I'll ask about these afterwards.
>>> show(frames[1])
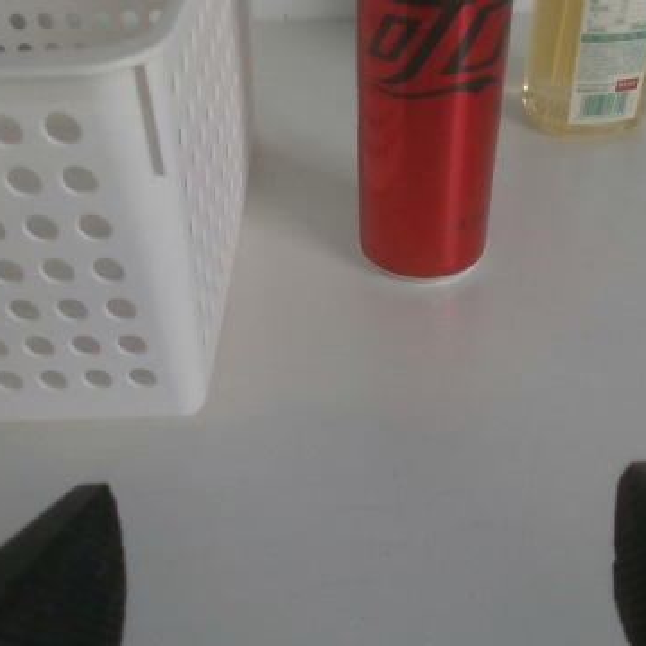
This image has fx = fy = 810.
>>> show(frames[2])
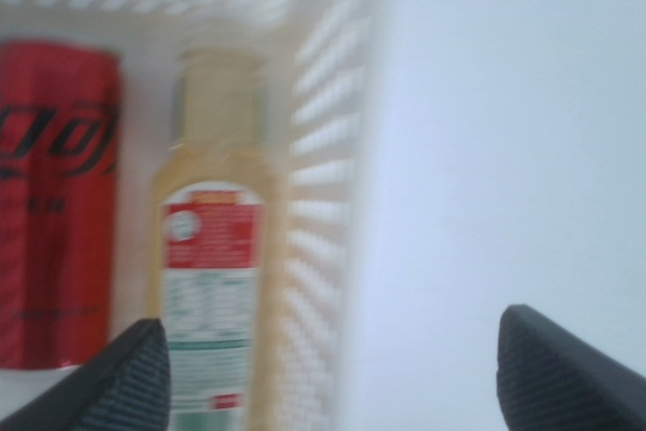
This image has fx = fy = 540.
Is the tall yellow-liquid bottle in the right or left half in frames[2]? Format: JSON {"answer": "left"}
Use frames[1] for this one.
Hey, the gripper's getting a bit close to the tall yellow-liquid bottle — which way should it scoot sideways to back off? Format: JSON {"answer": "left"}
